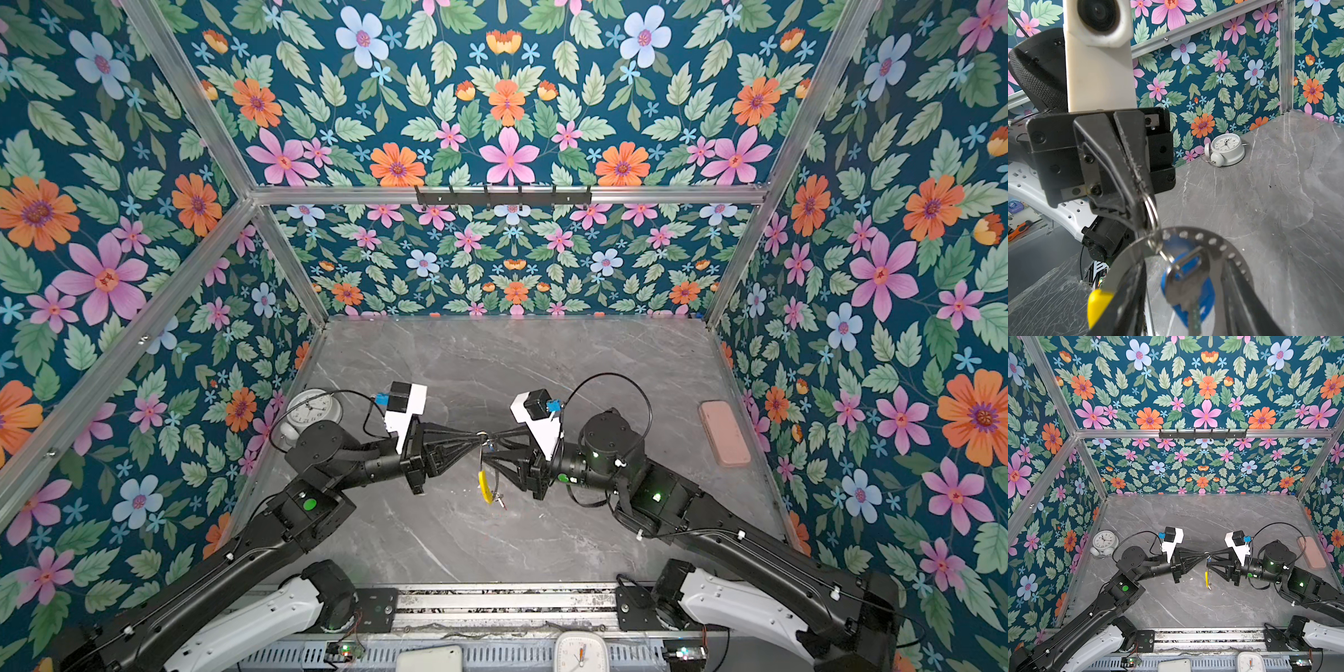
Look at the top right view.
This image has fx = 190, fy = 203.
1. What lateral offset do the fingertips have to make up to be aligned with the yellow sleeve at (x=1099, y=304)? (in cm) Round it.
For the yellow sleeve at (x=1099, y=304): 3 cm to the left.
